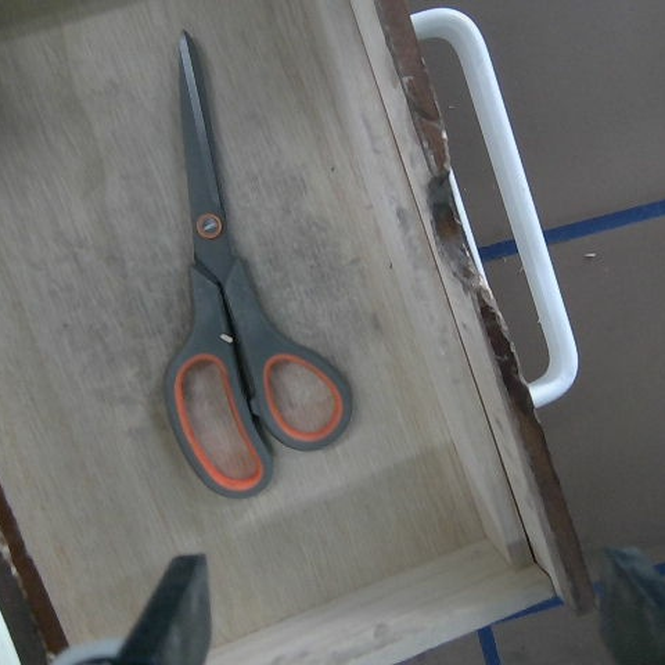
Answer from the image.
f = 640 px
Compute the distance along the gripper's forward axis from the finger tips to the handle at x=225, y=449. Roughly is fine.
12 cm
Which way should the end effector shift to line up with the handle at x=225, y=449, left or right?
left
